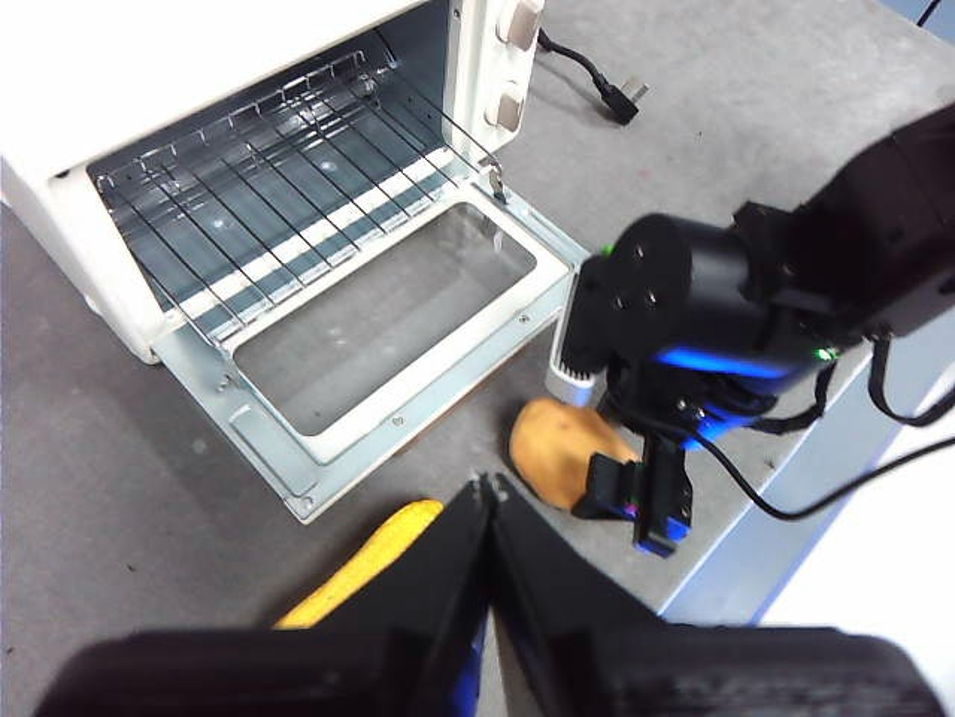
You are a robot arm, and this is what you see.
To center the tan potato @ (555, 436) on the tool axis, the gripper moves 4.4 cm right and 13.6 cm down.
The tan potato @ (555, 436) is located 33.3 cm from the end effector's fingertips.
